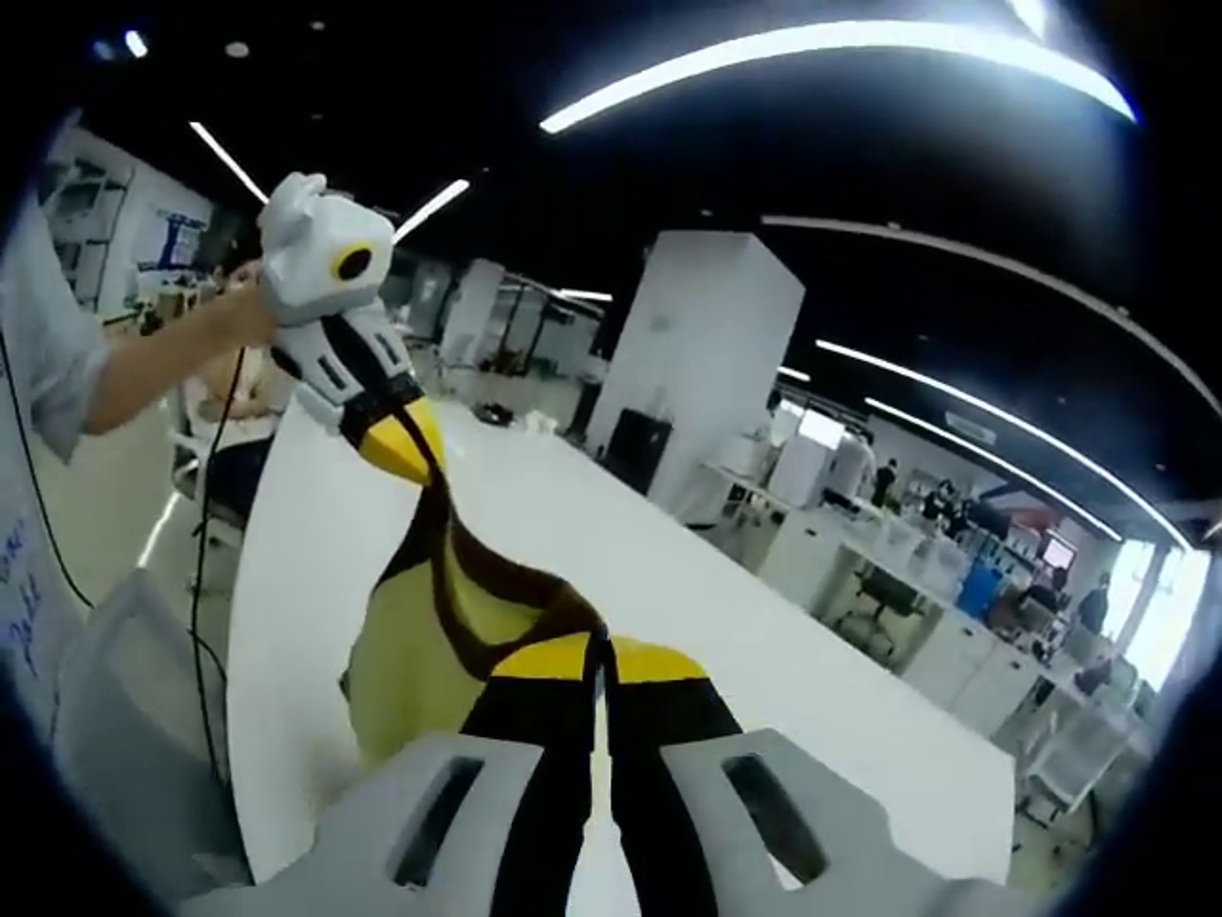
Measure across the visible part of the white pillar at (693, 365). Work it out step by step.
Actual span ≈ 141.2 cm
Edges: (619, 339), (768, 393)
Apparent span = √((768 - 619)² + (393 - 339)²) = 158 px
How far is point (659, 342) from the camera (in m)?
3.222
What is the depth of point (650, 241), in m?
3.801
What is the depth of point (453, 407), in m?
1.726
